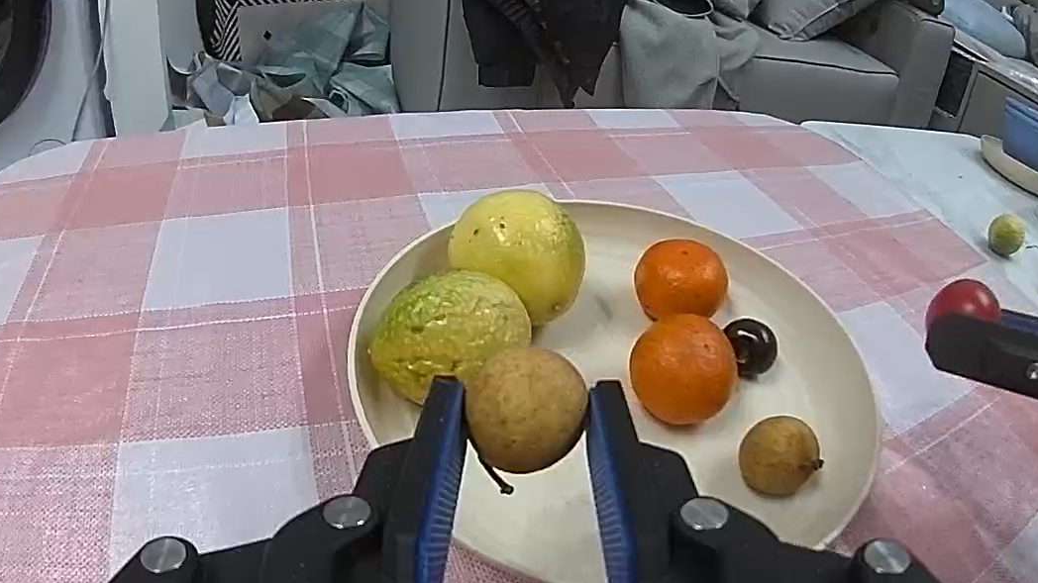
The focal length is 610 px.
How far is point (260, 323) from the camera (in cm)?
24.2
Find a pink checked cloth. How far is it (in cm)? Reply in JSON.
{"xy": [77, 333], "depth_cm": 21.5}
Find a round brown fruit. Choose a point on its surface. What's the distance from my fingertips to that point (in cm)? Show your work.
Where the fingertips would meet: at (525, 399), depth ≈ 13.1 cm
Round brown fruit: at (525, 424), depth ≈ 11.1 cm
Ahead = object depth - fingertip depth = 11.1 - 13.1 = -2.0 cm
Right of the fingertips ≈ 0.0 cm
Down from the fingertips ≈ 0.0 cm
Straight-line distance = sqrt(ahead^2 + right^2 + down^2) = sqrt((-2.0)^2 + 0.0^2 + 0.0^2) = 2.0 cm
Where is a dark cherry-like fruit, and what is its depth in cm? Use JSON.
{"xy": [751, 347], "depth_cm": 23.1}
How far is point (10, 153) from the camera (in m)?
0.913
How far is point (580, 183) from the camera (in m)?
0.370
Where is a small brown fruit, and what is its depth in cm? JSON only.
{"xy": [780, 456], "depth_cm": 17.9}
